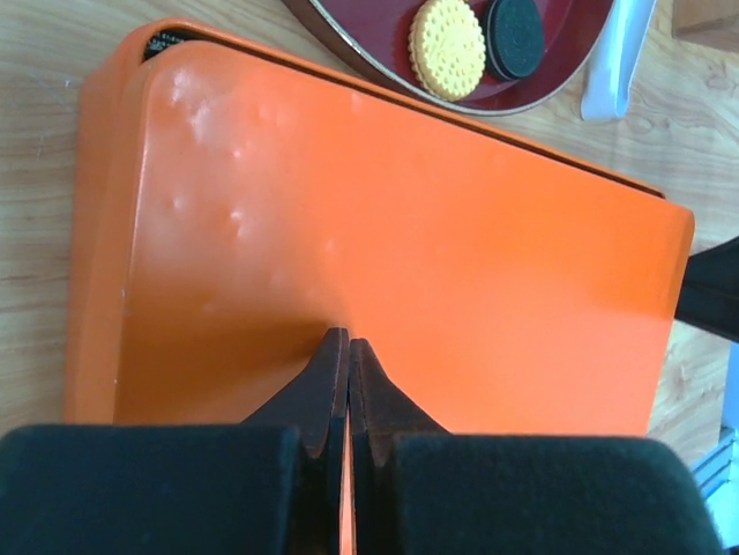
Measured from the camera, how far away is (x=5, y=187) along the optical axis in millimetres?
149

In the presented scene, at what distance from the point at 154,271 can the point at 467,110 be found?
0.181 meters

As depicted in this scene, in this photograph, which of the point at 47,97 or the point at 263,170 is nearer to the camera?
the point at 263,170

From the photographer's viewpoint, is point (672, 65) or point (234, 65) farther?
point (672, 65)

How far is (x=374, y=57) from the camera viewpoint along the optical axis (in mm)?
230

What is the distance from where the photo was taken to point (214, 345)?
0.121 meters

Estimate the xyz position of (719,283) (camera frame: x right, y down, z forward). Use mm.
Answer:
(213, 4, 309)

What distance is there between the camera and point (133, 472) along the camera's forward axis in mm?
31

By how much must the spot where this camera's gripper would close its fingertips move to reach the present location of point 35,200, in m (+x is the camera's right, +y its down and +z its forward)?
(-0.101, -0.045, 0.006)

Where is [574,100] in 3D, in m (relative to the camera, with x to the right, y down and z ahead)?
(0.141, -0.122, 0.349)

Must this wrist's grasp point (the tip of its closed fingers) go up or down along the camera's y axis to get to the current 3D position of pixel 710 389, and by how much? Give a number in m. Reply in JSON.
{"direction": "down", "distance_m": 0.115}

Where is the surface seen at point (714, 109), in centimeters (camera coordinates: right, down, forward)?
(34.6, -16.9, 51.2)

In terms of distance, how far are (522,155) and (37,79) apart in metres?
0.165

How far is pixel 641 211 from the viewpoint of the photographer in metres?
0.253

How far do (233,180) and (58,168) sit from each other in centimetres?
8.2

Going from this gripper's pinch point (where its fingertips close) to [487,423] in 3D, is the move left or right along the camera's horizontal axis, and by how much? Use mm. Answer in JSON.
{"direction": "right", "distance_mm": 54}

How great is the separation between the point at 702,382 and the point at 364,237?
60.3 cm

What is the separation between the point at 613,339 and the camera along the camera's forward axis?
262 mm

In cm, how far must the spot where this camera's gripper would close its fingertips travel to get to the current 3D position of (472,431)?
7.5

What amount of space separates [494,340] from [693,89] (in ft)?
1.401

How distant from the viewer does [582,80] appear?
351 millimetres

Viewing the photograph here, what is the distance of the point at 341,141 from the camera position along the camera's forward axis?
135 mm

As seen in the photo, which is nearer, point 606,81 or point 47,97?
point 47,97

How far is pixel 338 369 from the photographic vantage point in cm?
10.9

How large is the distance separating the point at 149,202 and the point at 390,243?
7.1 centimetres

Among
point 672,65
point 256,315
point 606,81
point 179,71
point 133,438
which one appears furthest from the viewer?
point 672,65

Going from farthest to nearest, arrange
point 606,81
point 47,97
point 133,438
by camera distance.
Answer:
1. point 606,81
2. point 47,97
3. point 133,438
